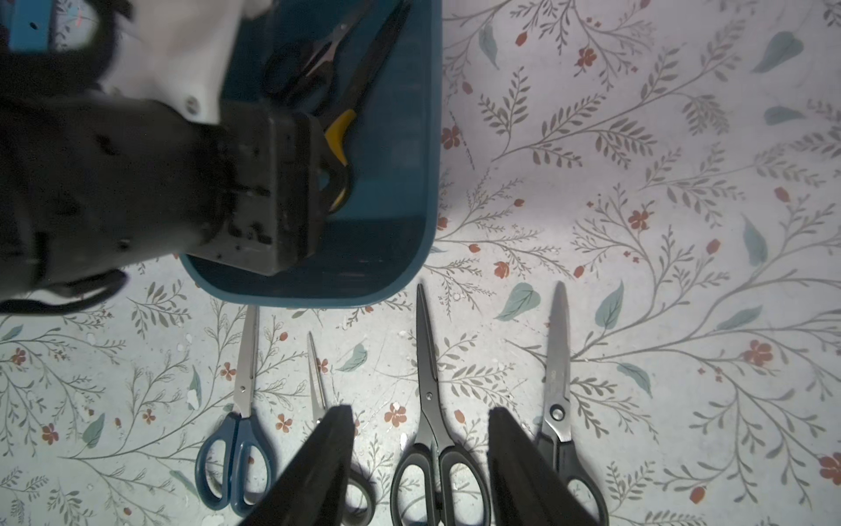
Question: Would nudging the steel-shanked scissors at pixel <241, 433> rightward in the camera's view give it more room from the black-handled scissors at pixel <433, 450>?
Answer: no

Question: If an object sitting exactly at the photo's centre swapped places with the steel-shanked scissors at pixel <241, 433>, which way would the steel-shanked scissors at pixel <241, 433> move, left or right?
Answer: right

